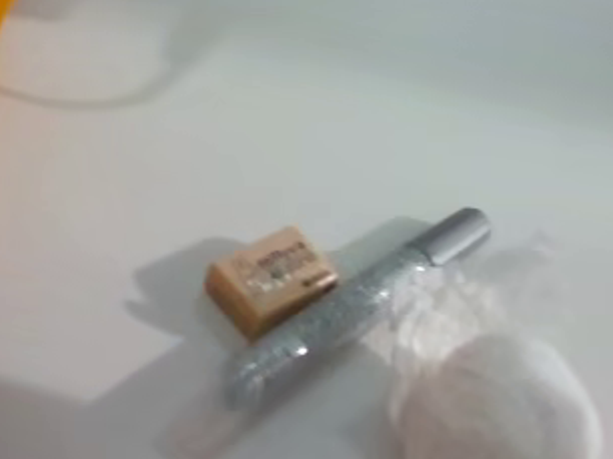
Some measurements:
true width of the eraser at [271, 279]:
1 inch.
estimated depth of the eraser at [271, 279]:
14 inches.
